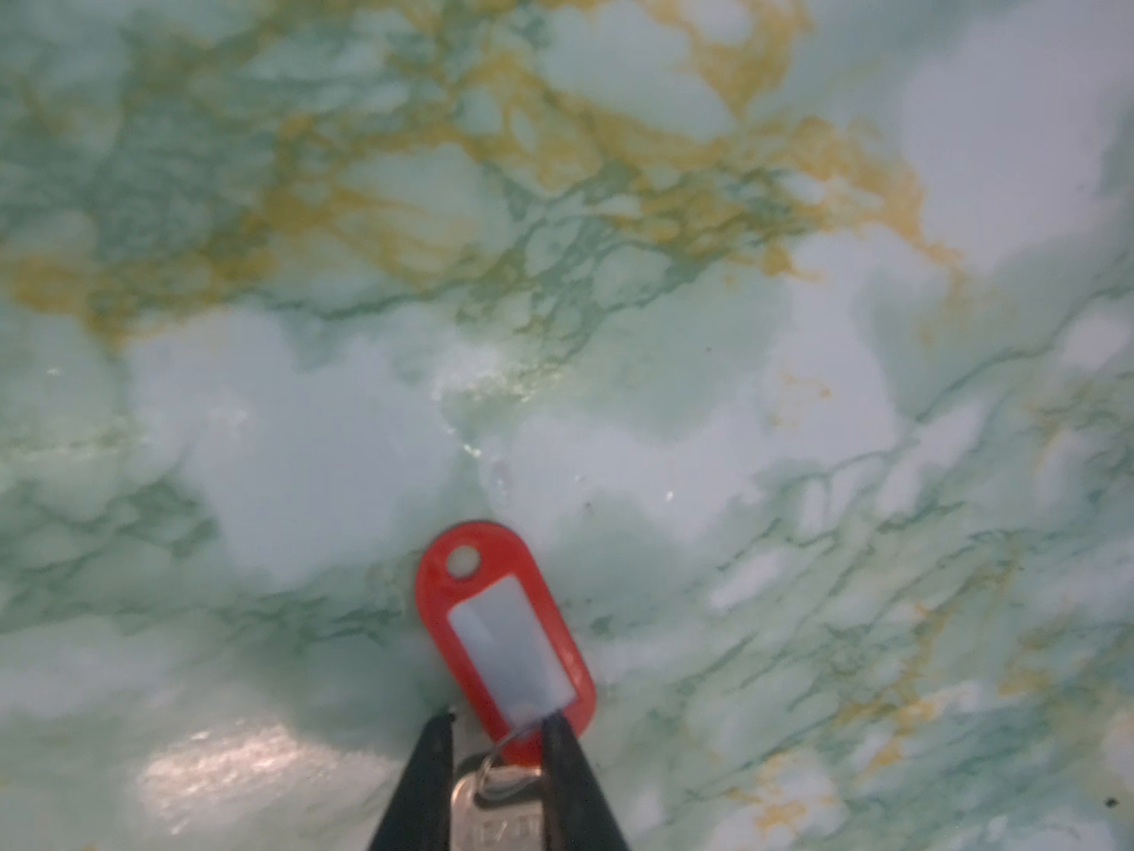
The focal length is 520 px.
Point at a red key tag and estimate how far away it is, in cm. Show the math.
Position in the image: (486, 605)
Edges: (447, 664), (558, 610)
Apparent size = √((558 - 447)² + (664 - 610)²) = 123 px
True size ≈ 2.2 cm
Depth = focal length · true size / apparent size = 520 · 2.2 / 123 = 9.3 cm
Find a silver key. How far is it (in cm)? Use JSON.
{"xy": [496, 833], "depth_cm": 9.7}
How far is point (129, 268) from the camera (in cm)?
7.1
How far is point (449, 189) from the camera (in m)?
0.078
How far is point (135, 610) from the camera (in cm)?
8.1
